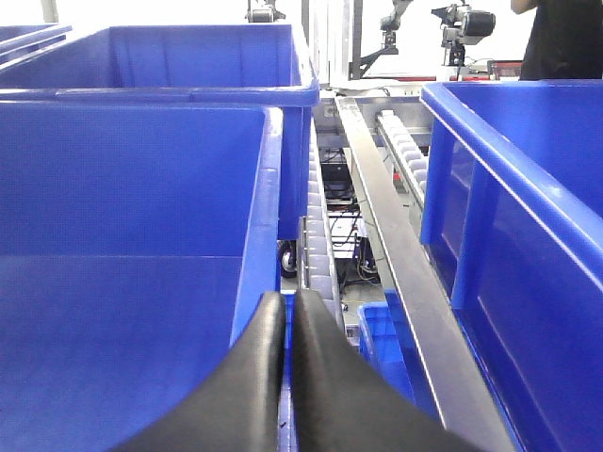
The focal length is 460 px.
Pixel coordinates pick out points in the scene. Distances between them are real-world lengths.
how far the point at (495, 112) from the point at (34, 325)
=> 45.8 cm
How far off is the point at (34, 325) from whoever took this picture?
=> 39.4 cm
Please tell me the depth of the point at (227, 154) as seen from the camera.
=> 42.3 cm
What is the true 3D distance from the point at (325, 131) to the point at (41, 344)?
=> 69.8 cm
